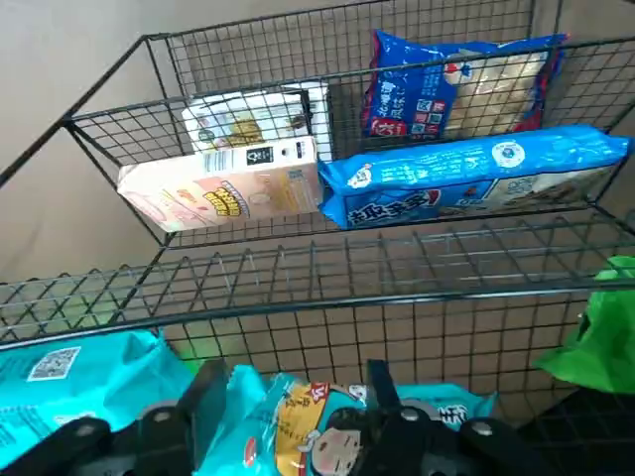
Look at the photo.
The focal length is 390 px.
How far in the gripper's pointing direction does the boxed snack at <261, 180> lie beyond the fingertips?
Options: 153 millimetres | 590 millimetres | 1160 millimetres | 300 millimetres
153 millimetres
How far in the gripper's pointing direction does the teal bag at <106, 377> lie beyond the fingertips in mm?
8 millimetres
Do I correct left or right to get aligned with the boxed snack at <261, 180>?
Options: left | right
left
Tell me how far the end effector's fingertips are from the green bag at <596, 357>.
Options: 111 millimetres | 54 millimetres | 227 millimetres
111 millimetres
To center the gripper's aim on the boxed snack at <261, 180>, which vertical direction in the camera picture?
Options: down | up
up
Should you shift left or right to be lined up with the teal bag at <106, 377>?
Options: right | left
left
